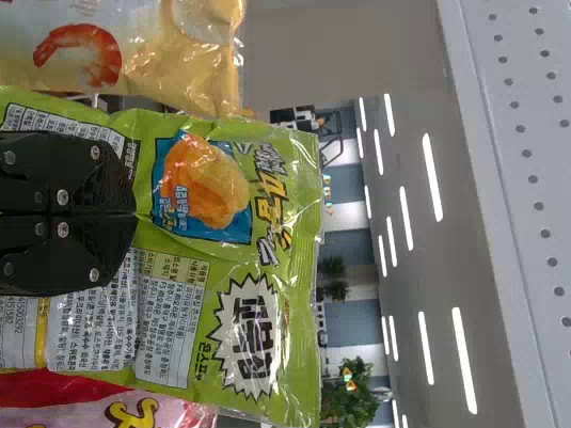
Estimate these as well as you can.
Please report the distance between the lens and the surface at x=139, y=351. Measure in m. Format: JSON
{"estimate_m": 0.154}

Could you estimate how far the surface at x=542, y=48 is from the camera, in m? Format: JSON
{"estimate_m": 0.260}

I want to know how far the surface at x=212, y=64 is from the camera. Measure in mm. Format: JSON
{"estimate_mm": 271}

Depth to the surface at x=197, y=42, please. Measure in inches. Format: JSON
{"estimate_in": 10.5}

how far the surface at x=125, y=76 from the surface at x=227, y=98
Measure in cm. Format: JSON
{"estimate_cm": 6.4}

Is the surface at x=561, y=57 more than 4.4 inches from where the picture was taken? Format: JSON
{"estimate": true}

